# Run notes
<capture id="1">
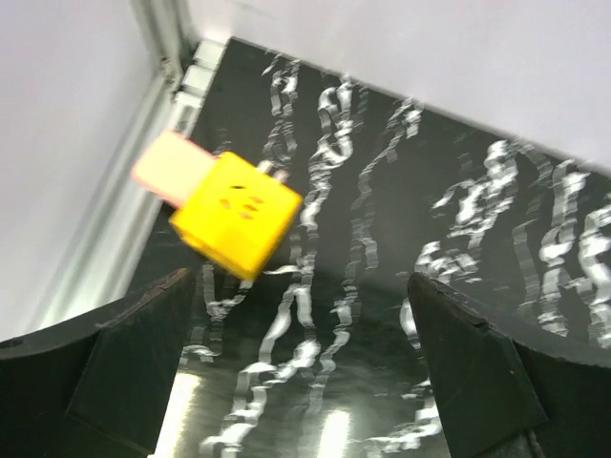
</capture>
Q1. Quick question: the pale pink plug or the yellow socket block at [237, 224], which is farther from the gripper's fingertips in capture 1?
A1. pale pink plug

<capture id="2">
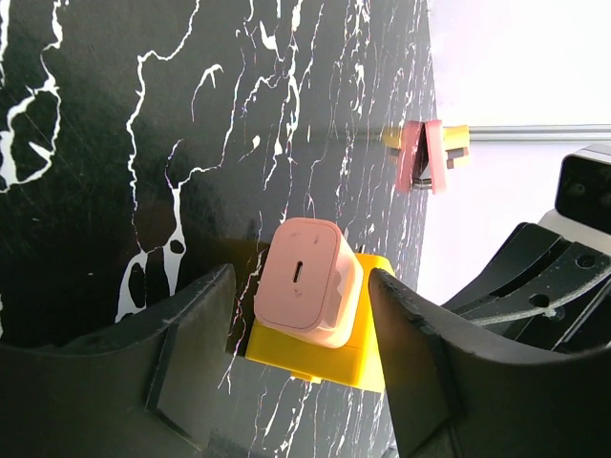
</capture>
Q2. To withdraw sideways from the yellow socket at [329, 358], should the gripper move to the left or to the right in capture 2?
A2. left

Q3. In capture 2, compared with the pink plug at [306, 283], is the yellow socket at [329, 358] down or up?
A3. down

